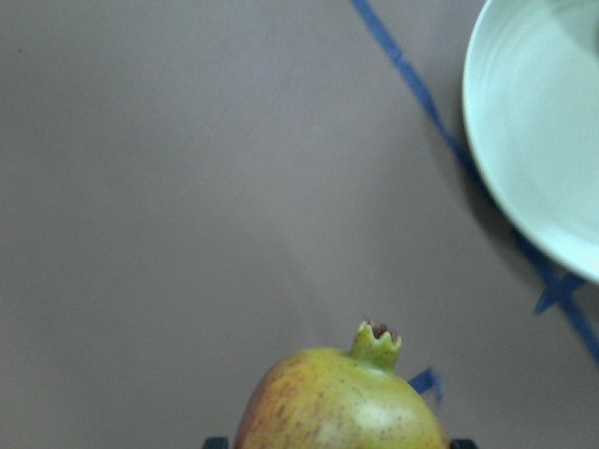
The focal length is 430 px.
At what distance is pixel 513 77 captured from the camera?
0.279 m

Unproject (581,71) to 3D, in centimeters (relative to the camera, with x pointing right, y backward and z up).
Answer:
(18.4, -28.2, 9.9)

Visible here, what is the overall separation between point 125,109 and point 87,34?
0.063 meters

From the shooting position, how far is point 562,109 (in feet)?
0.911

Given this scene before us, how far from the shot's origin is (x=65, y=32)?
11.74 inches

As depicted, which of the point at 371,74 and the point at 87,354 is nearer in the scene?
the point at 87,354

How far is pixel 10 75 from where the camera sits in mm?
294

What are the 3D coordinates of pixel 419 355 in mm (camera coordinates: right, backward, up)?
(72, -261, -80)

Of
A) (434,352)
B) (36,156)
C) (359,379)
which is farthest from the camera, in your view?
(36,156)

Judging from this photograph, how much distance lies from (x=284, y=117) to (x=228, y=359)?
15.8 centimetres

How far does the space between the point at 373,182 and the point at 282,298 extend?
94 millimetres

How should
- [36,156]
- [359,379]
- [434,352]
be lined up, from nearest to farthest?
[359,379] < [434,352] < [36,156]

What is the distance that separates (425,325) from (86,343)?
208mm

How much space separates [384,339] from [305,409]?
40 millimetres

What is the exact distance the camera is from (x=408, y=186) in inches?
10.88

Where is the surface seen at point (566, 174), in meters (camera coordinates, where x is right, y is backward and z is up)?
(0.166, -0.270, 0.030)

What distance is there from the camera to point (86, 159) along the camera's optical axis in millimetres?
284

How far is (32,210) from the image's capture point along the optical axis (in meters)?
0.279

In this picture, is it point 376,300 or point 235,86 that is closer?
point 376,300

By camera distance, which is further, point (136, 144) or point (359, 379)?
point (136, 144)

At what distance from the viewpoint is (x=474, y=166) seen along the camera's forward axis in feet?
0.908

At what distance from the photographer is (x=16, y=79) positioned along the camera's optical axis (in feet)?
0.962

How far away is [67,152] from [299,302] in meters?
0.181
